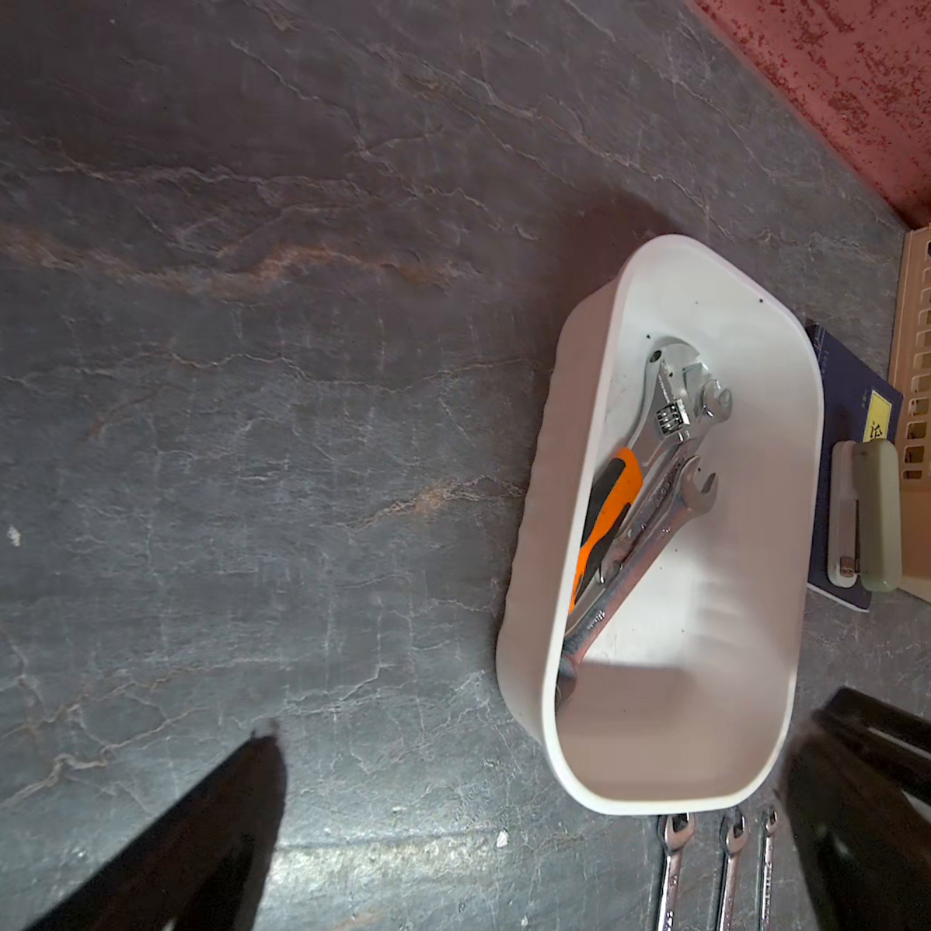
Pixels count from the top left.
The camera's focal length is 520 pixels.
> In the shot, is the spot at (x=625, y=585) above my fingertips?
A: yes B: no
A: yes
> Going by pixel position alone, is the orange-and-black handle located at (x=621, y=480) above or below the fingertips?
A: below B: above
B: above
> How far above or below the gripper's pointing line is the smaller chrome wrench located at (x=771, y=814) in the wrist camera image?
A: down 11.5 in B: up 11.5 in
A: down 11.5 in
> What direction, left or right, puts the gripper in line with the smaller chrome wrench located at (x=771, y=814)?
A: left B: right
B: right
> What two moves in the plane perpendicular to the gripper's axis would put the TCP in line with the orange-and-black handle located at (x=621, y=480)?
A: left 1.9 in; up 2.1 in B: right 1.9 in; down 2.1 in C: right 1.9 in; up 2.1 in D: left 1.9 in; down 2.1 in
B: right 1.9 in; down 2.1 in
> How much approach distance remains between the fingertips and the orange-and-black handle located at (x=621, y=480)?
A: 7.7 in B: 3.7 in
A: 7.7 in
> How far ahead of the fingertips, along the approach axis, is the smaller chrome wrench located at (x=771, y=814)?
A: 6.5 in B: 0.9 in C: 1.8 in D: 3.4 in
A: 6.5 in
